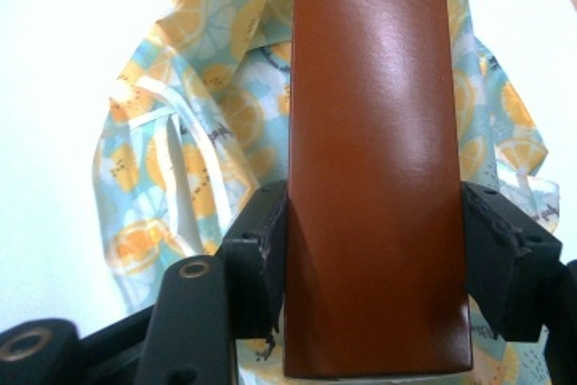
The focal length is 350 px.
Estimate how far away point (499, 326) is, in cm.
7.3
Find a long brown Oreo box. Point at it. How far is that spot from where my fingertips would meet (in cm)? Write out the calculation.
Where the fingertips would meet: pixel (366, 212), depth ≈ 11.2 cm
Long brown Oreo box: pixel (379, 316), depth ≈ 8.0 cm
Forward = object depth − fingertip depth = 8.0 − 11.2 = -3.2 cm
Right of the fingertips ≈ 0.0 cm
Down from the fingertips ≈ 2.2 cm
Straight-line distance = √(forward² + right² + down²) = √((-3.2)² + 0.0² + 2.2²) = 3.9 cm
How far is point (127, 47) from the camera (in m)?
0.241
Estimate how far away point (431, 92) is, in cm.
9.5
